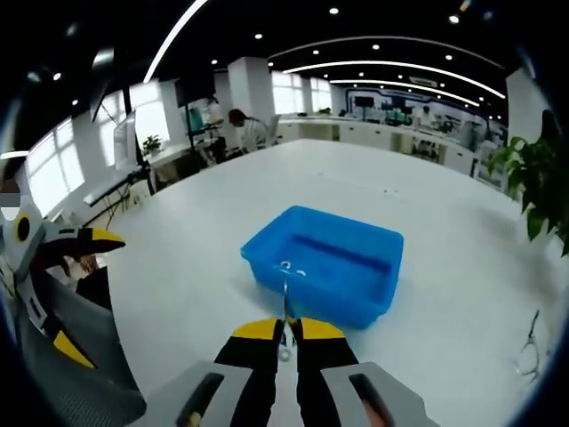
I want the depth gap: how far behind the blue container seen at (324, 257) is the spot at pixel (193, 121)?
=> By about 115.5 cm.
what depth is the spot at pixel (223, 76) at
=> The camera is 333.1 cm from the spot at pixel (223, 76).
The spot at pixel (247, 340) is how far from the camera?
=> It's roughly 7.3 cm from the lens.
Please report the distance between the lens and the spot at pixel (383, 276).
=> About 21.7 cm from the camera.
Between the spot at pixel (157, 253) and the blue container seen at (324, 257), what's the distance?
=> They're about 29.9 cm apart.
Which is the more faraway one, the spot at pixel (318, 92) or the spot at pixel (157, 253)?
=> The spot at pixel (318, 92) is further away.
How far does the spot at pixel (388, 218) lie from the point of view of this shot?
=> I'd estimate 32.5 cm.
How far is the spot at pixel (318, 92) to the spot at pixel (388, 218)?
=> About 650.9 cm.
